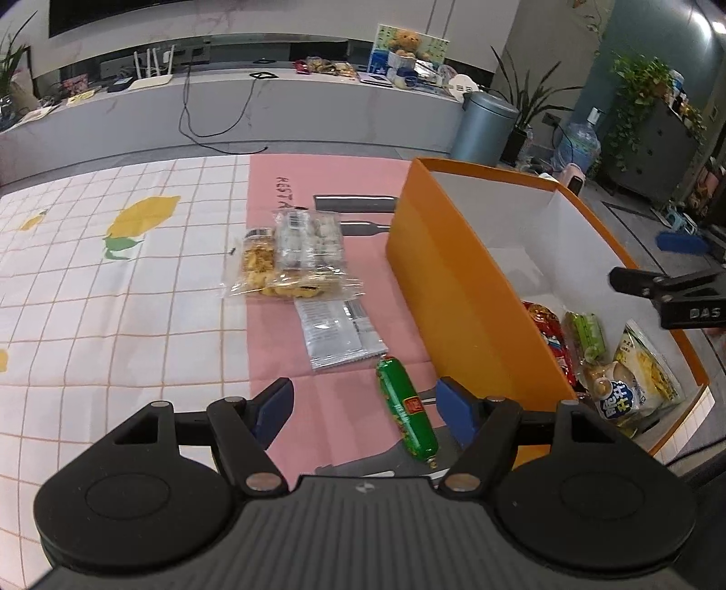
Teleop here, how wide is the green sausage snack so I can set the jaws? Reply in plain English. 2.3 cm or so.
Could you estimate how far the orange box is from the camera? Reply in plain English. That's 23.3 cm.
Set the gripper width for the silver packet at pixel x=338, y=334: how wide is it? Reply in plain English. My estimate is 5.7 cm.
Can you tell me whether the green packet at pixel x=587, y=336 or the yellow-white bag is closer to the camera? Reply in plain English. The yellow-white bag is nearer the lens.
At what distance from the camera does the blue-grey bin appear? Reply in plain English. 131.3 cm, roughly.
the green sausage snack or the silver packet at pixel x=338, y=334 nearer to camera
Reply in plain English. Going with the green sausage snack.
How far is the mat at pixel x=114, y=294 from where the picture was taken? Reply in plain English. The depth is 25.9 cm.
